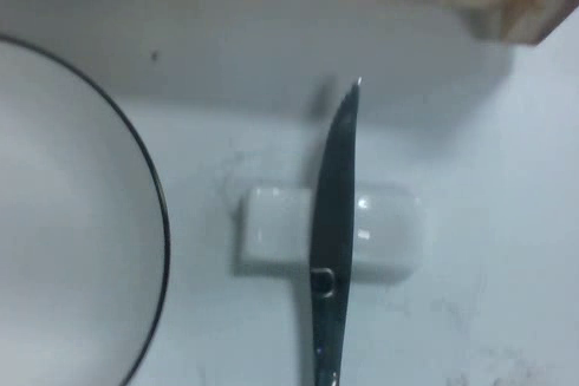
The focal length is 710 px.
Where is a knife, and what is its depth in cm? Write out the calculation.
Position in the image: (333, 203)
Opposite edges: (312, 302), (347, 304)
Size in the image = √((347 - 312)² + (304 - 302)²) = 35 px
Real size ≈ 1.4 cm
Distance from the camera = focal length × real size / size in the image = 710 × 1.4 / 35 = 28.4 cm
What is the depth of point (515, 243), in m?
0.304
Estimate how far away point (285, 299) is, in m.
0.301
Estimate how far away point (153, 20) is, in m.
0.311
